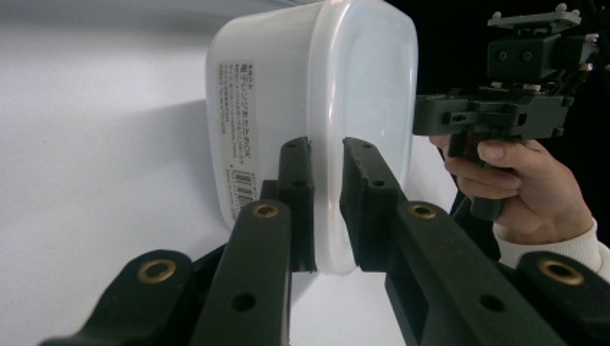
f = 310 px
(1) I'd like the distance from the camera to the spot at pixel (55, 68). Roughly is fine.
Solution: 0.12 meters
(2) Camera distance of the spot at pixel (98, 19)? Roughly is fine.
Solution: 0.14 meters
(3) Q: distance between the spot at pixel (289, 189) and the spot at pixel (189, 232)? Roughly is fine.
Solution: 0.08 meters
(4) What is the distance between the camera and the spot at pixel (189, 232)? Roughly is fine.
Solution: 0.14 meters
(5) Tell me the distance from the viewpoint to the spot at pixel (43, 219). Roughly is fine.
Solution: 0.10 meters
(6) Tell me how far into the scene the spot at pixel (289, 189) sits, measured from the camera. Roughly is fine.
Solution: 0.08 meters
(7) Estimate depth: the spot at pixel (207, 178). Roughly is fine.
Solution: 0.16 meters
